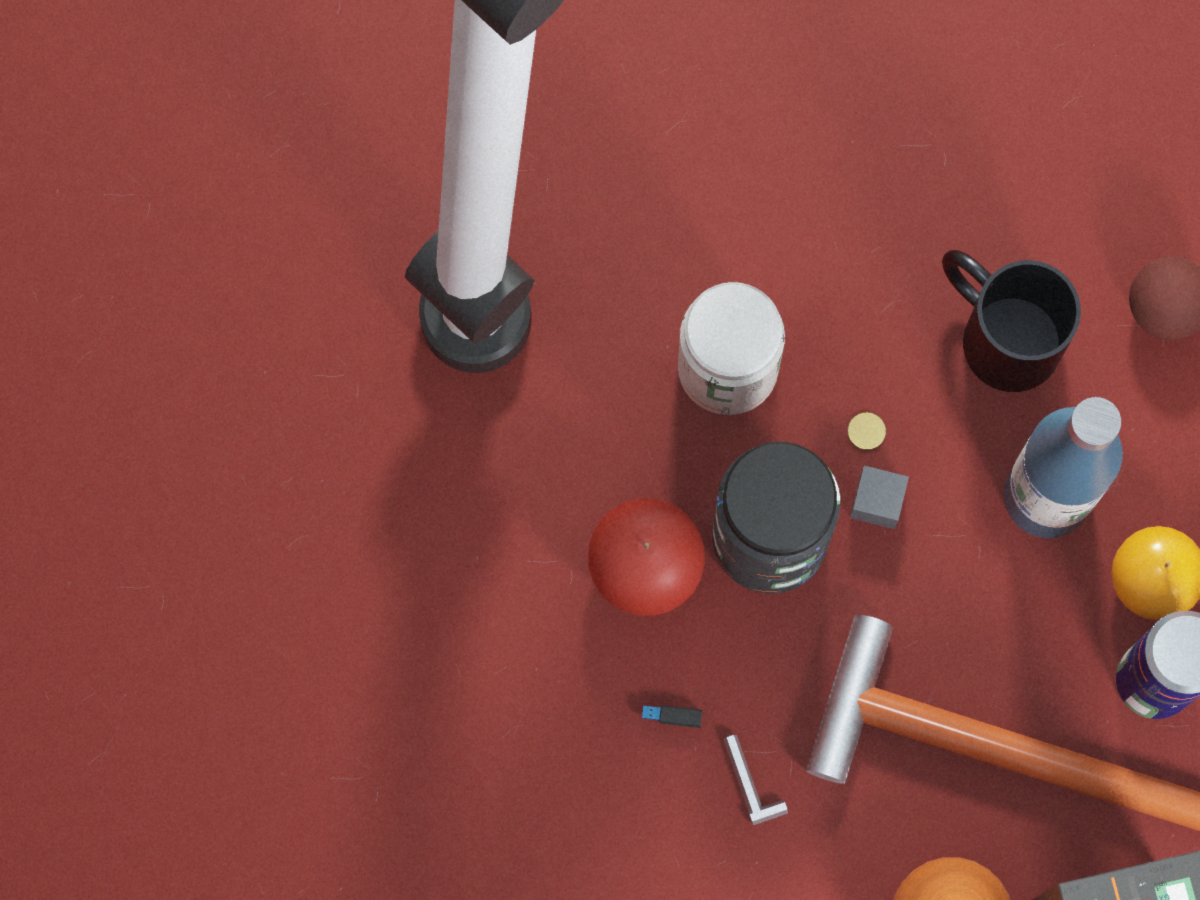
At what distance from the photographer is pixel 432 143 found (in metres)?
2.27

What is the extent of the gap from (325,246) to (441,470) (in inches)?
7.03

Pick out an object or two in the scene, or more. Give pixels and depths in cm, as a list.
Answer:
- bottle (1065, 468): 205.1 cm
- can (1162, 667): 205.7 cm

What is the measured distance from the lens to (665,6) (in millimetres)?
2292

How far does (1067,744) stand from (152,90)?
777 millimetres

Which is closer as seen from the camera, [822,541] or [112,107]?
[822,541]

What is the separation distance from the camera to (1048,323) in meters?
2.24

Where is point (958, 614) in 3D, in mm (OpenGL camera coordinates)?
(242, -111, -2200)

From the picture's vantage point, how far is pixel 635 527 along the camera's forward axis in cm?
214.3

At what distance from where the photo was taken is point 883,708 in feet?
7.09

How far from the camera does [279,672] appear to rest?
2.19 metres

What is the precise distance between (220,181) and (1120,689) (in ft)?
2.33

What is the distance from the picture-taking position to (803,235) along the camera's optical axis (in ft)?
7.40

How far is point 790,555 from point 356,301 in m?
0.38

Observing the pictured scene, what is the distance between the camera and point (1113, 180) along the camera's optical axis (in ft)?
7.43

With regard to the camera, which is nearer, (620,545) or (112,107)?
(620,545)

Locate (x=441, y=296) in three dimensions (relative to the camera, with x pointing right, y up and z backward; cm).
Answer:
(-10.3, 10.0, -211.8)

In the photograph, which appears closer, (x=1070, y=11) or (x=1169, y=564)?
(x=1169, y=564)
